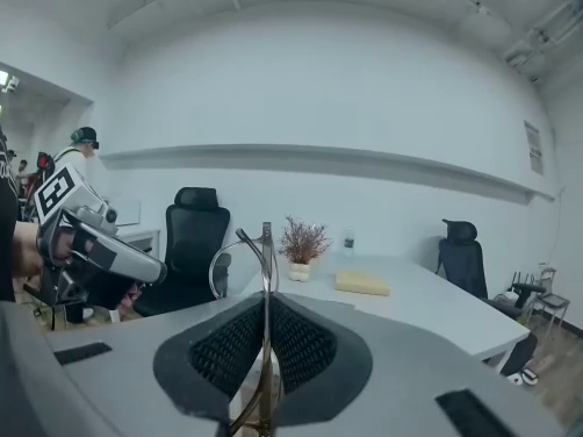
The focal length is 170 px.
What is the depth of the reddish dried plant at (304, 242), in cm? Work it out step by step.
True span ≈ 21.0 cm
Edge pixels: (281, 236), (327, 248)
Span in pixels = √((327 - 281)² + (248 - 236)²) = 48 px
Depth = focal length · true span / span in pixels = 170 · 21.0 / 48 = 74.4 cm
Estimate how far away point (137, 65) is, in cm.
148.0
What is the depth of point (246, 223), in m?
1.385
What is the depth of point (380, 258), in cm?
113.6
